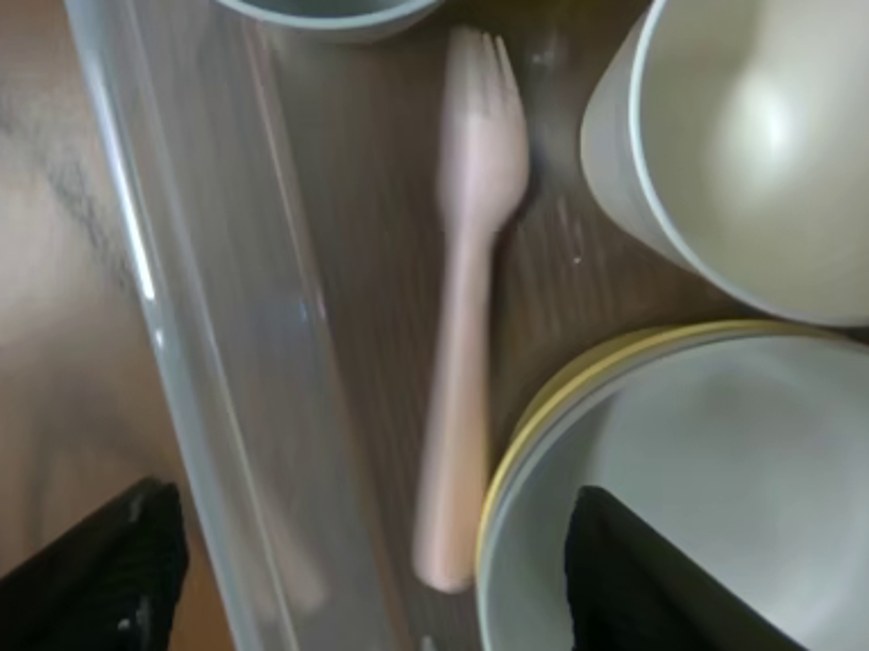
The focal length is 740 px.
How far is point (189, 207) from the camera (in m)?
0.218
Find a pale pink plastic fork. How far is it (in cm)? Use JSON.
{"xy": [457, 300], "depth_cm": 21.1}
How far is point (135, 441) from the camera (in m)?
0.230
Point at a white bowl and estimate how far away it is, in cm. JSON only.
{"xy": [761, 516], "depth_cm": 21.3}
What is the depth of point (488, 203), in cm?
20.6
